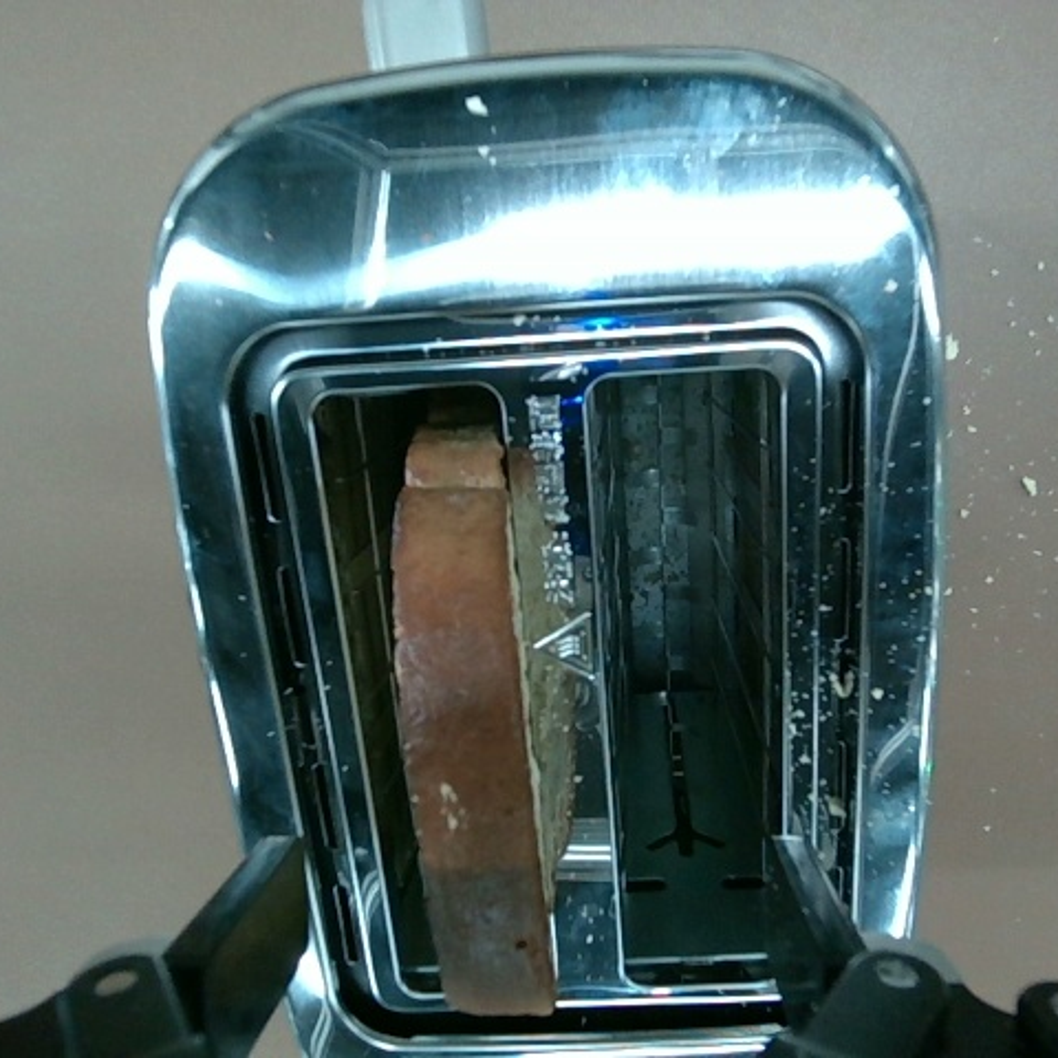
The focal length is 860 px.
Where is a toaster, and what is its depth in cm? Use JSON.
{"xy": [660, 254], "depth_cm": 14.8}
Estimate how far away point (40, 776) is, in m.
0.39
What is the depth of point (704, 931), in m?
0.20
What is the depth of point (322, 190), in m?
0.15
